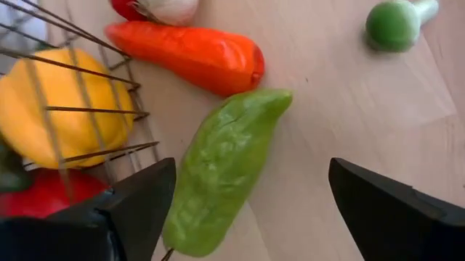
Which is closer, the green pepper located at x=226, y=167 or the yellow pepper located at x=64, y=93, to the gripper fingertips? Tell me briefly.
The green pepper, it's closer.
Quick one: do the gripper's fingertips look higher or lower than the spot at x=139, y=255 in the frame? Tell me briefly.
The gripper's fingertips are higher in the frame.
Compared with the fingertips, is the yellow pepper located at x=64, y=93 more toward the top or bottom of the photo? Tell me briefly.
The yellow pepper located at x=64, y=93 is nearer the top of the photo than the fingertips.
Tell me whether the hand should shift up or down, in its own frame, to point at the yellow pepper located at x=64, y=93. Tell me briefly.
It's up.
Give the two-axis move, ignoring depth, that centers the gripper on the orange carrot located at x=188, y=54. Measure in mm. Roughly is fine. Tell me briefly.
Jog 38 millimeters left and 49 millimeters up.
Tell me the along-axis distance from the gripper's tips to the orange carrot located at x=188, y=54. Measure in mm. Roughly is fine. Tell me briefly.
Around 63 millimeters forward.
